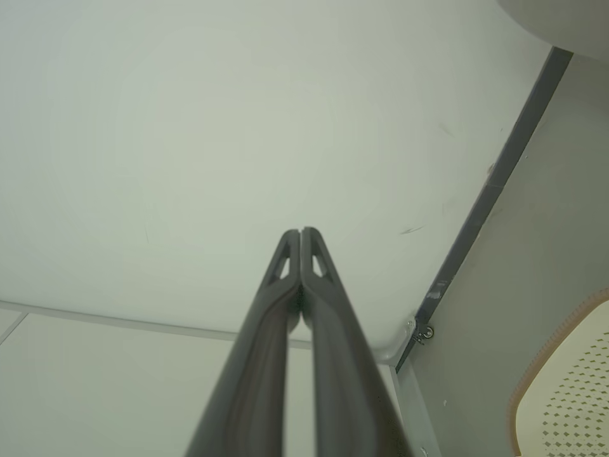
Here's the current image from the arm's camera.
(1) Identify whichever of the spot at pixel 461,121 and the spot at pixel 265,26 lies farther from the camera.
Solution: the spot at pixel 461,121
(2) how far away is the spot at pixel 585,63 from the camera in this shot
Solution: 58.2 centimeters
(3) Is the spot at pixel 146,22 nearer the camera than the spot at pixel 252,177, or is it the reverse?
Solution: the spot at pixel 146,22
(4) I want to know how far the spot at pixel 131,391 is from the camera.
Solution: 80.0 centimeters
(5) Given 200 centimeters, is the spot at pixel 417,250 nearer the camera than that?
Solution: yes
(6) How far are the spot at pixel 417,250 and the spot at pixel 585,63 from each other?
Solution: 51.1 centimeters
